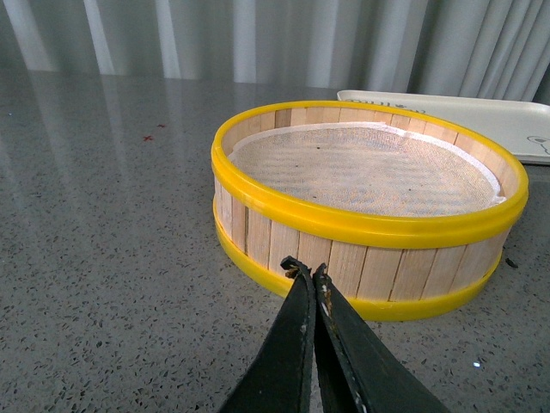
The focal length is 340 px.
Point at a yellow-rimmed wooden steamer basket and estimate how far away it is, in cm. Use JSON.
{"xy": [400, 267], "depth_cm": 17.5}
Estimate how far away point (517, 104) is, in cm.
64.1
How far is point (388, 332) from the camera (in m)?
0.190
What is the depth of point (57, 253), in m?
0.229
